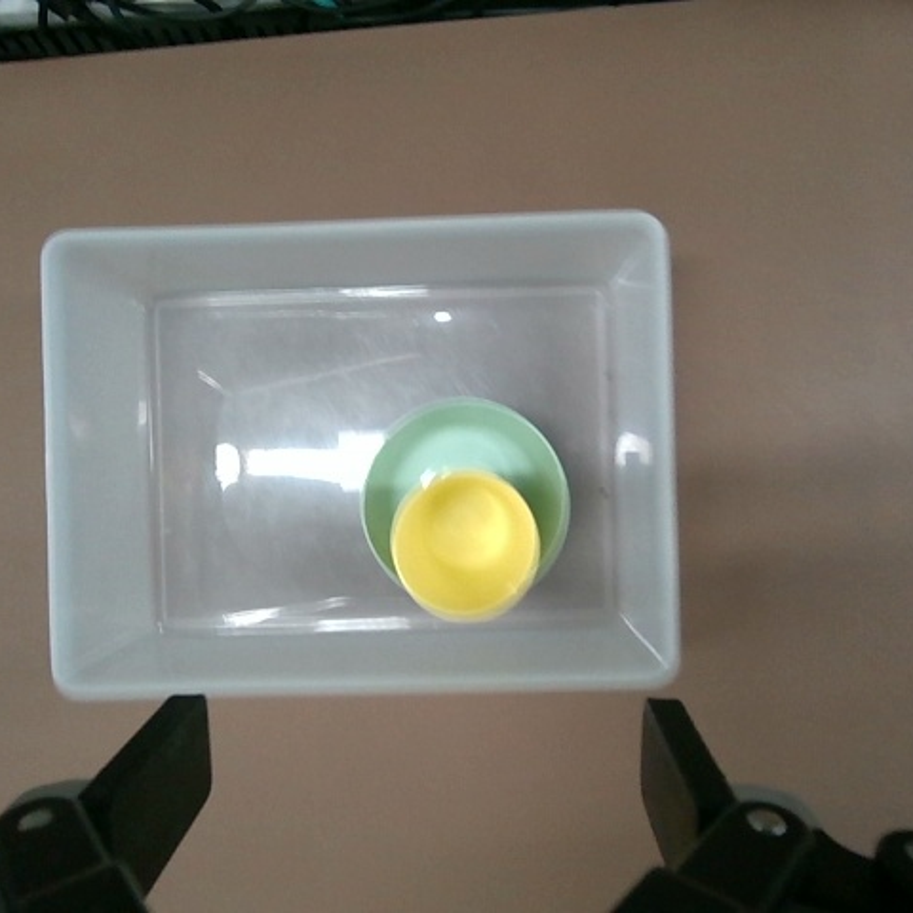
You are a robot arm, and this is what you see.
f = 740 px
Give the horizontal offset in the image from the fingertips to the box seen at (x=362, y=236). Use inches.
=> 2 in to the left
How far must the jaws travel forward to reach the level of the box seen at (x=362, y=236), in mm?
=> 239 mm
